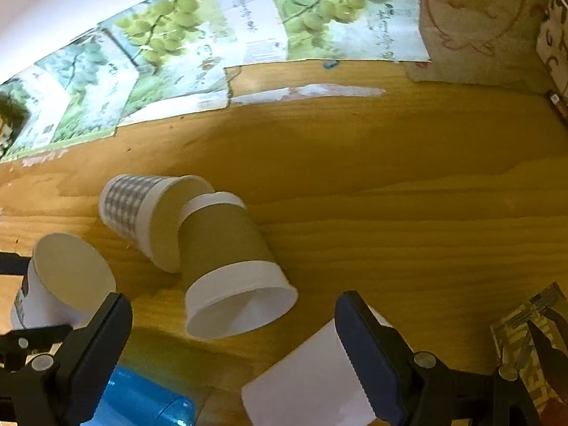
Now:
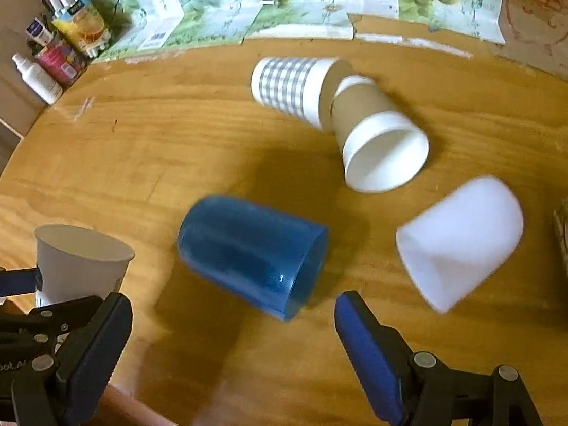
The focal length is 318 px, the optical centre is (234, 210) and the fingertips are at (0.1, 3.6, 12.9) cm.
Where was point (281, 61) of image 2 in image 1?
[125, 181]
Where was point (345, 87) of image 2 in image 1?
[188, 215]
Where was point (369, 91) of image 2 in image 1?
[220, 216]
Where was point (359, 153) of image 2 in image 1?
[199, 315]
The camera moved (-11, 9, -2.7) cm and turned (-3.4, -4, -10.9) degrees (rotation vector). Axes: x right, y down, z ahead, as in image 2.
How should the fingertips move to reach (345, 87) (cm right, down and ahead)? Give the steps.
Match in image 1: (188, 215)
Lens distortion: too large to triangulate
Depth: about 23.7 cm
Right of the camera: about 9.2 cm
Down from the camera: about -10.2 cm
Offset = (right, down, depth) - fingertips = (9.2, -10.2, 23.7) - (0.1, 3.6, 12.9) = (9.1, -13.8, 10.8) cm
Would closing now pinch that exact spot? no
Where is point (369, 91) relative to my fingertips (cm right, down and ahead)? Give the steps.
Match in image 1: (220, 216)
Lens distortion: too large to triangulate
Depth: about 22.3 cm
Right of the camera: about 10.7 cm
Down from the camera: about -9.4 cm
Offset = (right, down, depth) - fingertips = (10.7, -9.4, 22.3) - (0.1, 3.6, 12.9) = (10.6, -13.0, 9.4) cm
Would closing now pinch that exact spot? no
